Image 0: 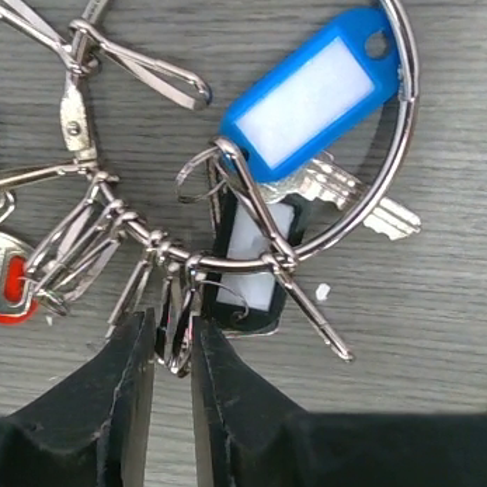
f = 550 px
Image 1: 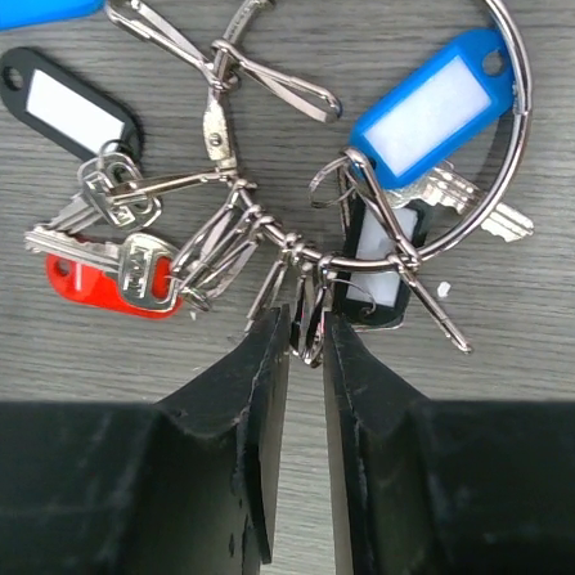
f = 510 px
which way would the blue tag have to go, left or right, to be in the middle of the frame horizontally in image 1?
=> left
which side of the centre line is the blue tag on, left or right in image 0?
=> right
